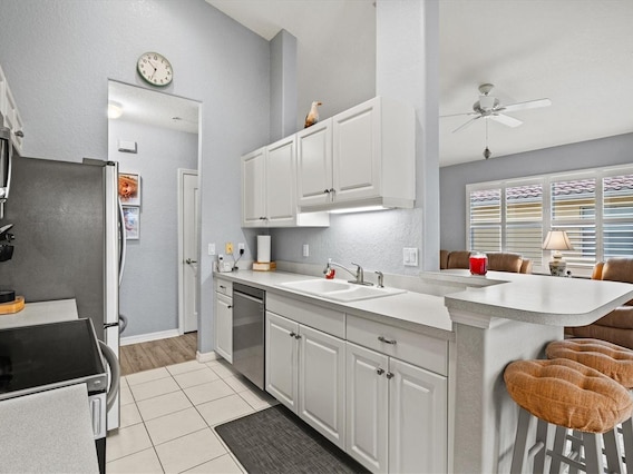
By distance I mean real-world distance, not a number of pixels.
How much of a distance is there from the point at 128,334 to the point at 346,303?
3345 millimetres

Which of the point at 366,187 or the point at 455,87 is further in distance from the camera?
the point at 455,87

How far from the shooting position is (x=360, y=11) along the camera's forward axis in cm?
302

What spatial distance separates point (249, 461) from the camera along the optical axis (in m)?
1.94

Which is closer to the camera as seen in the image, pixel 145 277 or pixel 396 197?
pixel 396 197

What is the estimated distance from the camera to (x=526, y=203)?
19.9 ft

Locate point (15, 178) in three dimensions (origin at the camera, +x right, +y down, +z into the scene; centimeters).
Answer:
(-167, -33, 198)

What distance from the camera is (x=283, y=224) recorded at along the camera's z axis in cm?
307

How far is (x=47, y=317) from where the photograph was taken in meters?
1.58

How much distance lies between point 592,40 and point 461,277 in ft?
9.07

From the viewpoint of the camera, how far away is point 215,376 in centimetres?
312

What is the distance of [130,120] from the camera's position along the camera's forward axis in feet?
13.4

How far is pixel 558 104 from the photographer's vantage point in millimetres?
4152

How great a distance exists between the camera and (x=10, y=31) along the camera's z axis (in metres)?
2.61

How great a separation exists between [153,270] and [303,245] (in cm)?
210

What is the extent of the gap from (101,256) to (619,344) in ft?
16.2

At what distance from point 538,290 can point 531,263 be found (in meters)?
4.43

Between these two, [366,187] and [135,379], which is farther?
[135,379]

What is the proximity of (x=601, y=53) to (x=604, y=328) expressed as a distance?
290 centimetres

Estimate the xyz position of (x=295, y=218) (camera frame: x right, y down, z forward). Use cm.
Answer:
(-17, -15, 290)

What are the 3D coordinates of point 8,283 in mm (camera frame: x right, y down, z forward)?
(-1665, 251, 1928)

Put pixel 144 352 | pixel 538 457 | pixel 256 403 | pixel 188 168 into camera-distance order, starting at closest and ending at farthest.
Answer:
pixel 538 457, pixel 256 403, pixel 144 352, pixel 188 168

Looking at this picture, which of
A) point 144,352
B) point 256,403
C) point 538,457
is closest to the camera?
point 538,457
